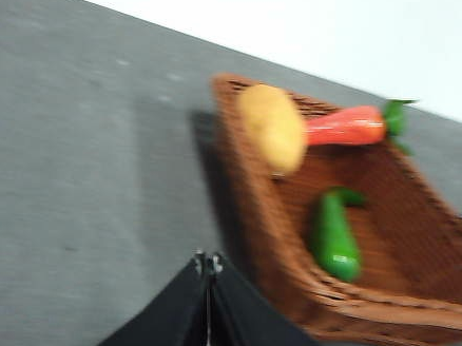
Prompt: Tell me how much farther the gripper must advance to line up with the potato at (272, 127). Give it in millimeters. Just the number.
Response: 269

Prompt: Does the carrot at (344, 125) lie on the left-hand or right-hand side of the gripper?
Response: right

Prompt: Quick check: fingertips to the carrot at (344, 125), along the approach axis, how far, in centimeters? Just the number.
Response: 34.0

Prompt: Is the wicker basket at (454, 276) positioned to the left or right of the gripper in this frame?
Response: right

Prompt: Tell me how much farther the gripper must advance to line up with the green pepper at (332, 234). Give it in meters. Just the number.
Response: 0.189

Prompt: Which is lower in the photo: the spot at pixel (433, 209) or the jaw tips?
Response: the jaw tips

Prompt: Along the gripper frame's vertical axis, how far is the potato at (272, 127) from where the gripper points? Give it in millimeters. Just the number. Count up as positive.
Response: -32

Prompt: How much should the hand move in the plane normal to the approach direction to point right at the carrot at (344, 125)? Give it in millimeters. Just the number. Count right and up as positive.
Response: [133, -50]

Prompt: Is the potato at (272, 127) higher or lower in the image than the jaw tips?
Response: higher

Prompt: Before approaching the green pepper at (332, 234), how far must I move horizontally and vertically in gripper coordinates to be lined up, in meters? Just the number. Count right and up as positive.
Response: [0.088, -0.090]

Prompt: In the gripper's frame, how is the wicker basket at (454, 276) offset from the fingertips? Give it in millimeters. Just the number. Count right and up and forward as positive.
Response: [183, -128, 195]

